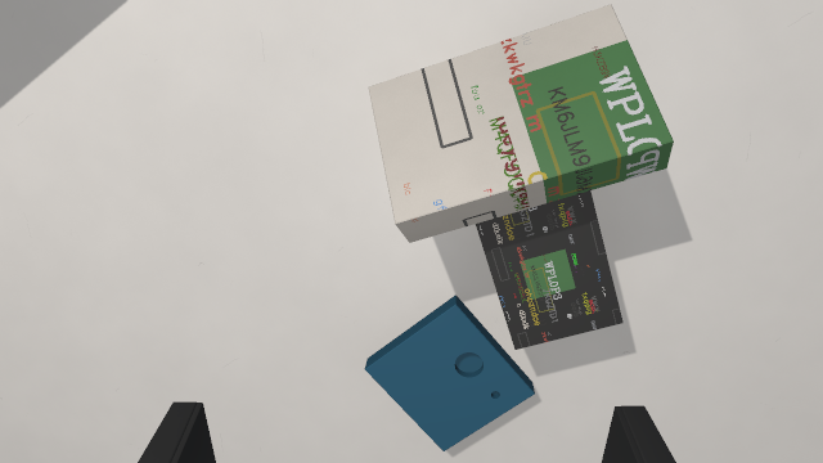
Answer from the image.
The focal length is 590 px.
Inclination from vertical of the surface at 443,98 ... 47 degrees
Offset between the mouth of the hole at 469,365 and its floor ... 0.2 inches
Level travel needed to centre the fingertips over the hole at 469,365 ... 5.2 inches
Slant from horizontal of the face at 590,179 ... 47 degrees
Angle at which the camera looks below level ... 70 degrees
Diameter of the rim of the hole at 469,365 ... 0.7 inches
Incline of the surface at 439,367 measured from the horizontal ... 0 degrees
